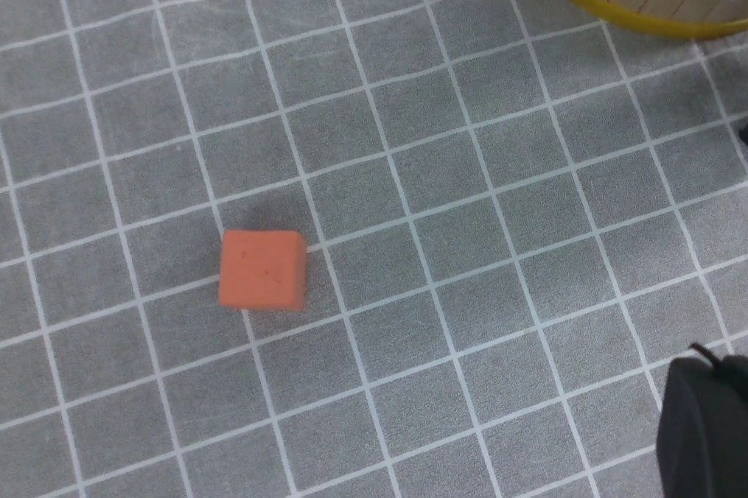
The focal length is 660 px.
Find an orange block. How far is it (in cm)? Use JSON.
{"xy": [262, 279], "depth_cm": 31.3}
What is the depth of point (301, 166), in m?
0.358
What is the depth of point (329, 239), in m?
0.352
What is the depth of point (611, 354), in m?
0.354
